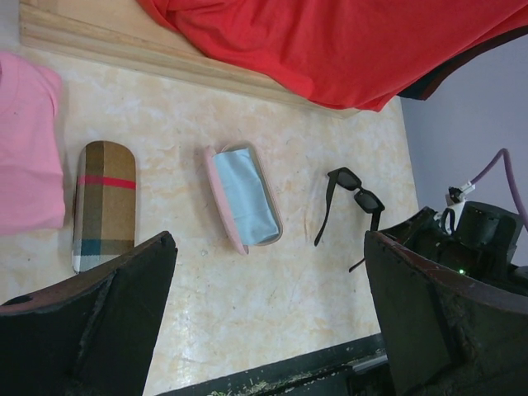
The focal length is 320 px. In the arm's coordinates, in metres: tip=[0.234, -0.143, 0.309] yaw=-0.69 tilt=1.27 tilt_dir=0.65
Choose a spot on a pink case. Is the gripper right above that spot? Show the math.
Pink case: pixel (219, 193)
Where the gripper would land: (125, 279)
Error right in the image ≈ 0.090 m
Error up in the image ≈ 0.112 m
Image right, in the arm's axes = (cos(yaw), sin(yaw)) = (cos(-0.69), sin(-0.69)) = (0.771, -0.637)
Image up, in the arm's axes = (-sin(yaw), cos(yaw)) = (0.637, 0.771)
Move = error right · image right + error up · image up = 0.090 · (0.771, -0.637) + 0.112 · (0.637, 0.771) = (0.141, 0.029) m
Goal = tip + move = (0.234, -0.143) + (0.141, 0.029) = (0.375, -0.114) m
Distance to move = √(0.141² + 0.029²) = 0.144 m
Lined up (within 0.02 m)? 0.144 ≥ 0.02, so no
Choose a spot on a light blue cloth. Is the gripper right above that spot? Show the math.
Light blue cloth: pixel (242, 185)
Where the gripper would land: (125, 279)
Error right in the image ≈ 0.142 m
Error up in the image ≈ 0.143 m
Image right, in the arm's axes = (cos(yaw), sin(yaw)) = (cos(-0.69), sin(-0.69)) = (0.771, -0.637)
Image up, in the arm's axes = (-sin(yaw), cos(yaw)) = (0.637, 0.771)
Move = error right · image right + error up · image up = 0.142 · (0.771, -0.637) + 0.143 · (0.637, 0.771) = (0.201, 0.020) m
Goal = tip + move = (0.234, -0.143) + (0.201, 0.020) = (0.435, -0.123) m
Distance to move = √(0.201² + 0.020²) = 0.202 m
Lined up (within 0.02 m)? 0.202 ≥ 0.02, so no
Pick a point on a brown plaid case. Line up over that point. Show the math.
Brown plaid case: pixel (105, 191)
Where the gripper would land: (125, 279)
Error right in the image ≈ -0.043 m
Error up in the image ≈ 0.089 m
Image right, in the arm's axes = (cos(yaw), sin(yaw)) = (cos(-0.69), sin(-0.69)) = (0.771, -0.637)
Image up, in the arm's axes = (-sin(yaw), cos(yaw)) = (0.637, 0.771)
Move = error right · image right + error up · image up = -0.043 · (0.771, -0.637) + 0.089 · (0.637, 0.771) = (0.024, 0.096) m
Goal = tip + move = (0.234, -0.143) + (0.024, 0.096) = (0.258, -0.047) m
Distance to move = √(0.024² + 0.096²) = 0.099 m
Lined up to begin with (within 0.02 m)? 0.099 ≥ 0.02, so no
